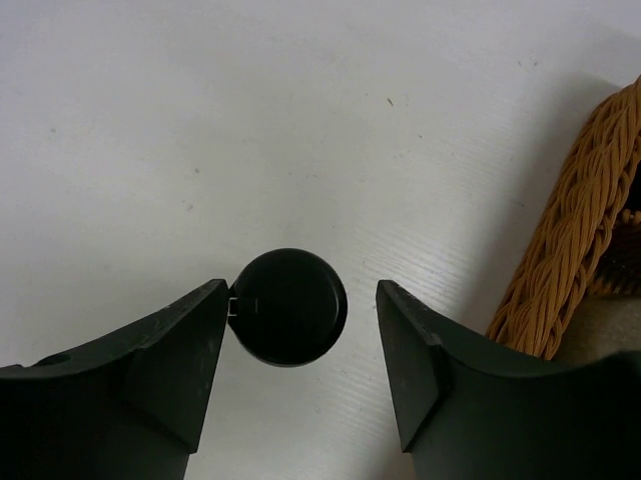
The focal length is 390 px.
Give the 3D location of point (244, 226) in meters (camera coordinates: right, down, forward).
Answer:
(-0.042, -0.012, 0.243)

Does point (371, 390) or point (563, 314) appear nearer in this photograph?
point (563, 314)

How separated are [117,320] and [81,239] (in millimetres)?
56

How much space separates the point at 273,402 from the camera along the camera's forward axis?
0.23 metres

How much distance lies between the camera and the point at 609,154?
0.20 meters

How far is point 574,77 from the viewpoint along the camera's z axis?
10.40 inches

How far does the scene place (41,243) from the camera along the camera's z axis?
9.38 inches

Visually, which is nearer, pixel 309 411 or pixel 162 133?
pixel 309 411

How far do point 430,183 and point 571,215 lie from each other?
8.1 centimetres

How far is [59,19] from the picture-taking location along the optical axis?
0.26m

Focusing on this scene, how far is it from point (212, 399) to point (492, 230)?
0.655 feet

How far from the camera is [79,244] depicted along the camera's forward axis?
0.783ft

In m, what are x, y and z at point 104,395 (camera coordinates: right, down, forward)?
(-0.035, 0.025, 0.064)

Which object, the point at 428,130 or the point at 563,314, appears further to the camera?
the point at 428,130

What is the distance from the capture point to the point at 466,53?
0.870ft

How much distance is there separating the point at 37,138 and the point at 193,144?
0.331 feet

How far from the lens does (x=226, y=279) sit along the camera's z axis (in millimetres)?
237
